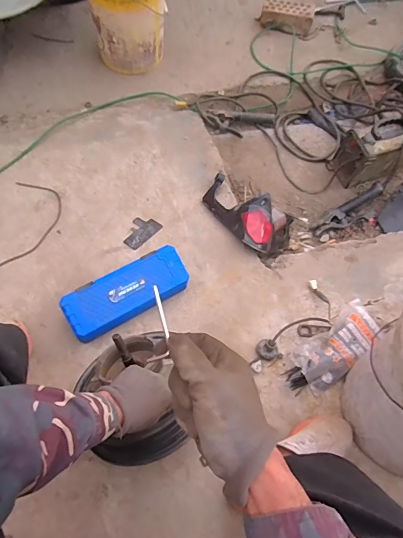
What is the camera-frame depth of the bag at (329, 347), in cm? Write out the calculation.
Opposite edges: (290, 388), (372, 317)
True size across the view ≈ 25.7 cm
Apparent size = sqrt((372 - 290)^2 + (388 - 317)^2) = 108 px
Focal length ≈ 380 px
Distance from the camera = focal length * true size / apparent size = 380 * 25.7 / 108 = 90.4 cm
